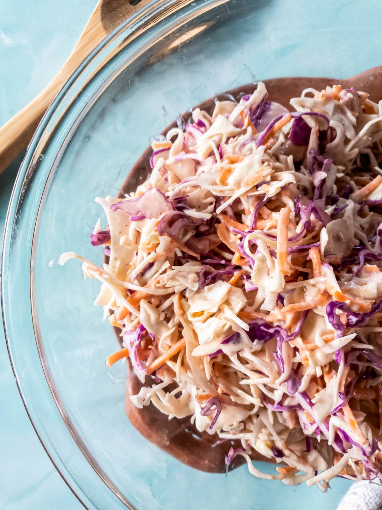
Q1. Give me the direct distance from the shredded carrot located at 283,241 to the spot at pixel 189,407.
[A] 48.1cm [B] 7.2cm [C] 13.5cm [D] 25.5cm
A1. [C] 13.5cm

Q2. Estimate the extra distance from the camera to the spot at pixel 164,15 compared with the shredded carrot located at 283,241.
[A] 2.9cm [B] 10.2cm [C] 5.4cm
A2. [B] 10.2cm

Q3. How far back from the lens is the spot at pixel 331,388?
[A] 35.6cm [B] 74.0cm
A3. [A] 35.6cm

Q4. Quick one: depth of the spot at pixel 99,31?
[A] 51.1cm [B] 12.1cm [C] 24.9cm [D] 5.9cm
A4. [A] 51.1cm

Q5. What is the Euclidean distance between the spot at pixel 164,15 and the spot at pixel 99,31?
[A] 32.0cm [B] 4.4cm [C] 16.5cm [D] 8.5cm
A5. [D] 8.5cm

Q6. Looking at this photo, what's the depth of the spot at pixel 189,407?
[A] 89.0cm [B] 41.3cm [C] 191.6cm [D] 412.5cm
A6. [B] 41.3cm

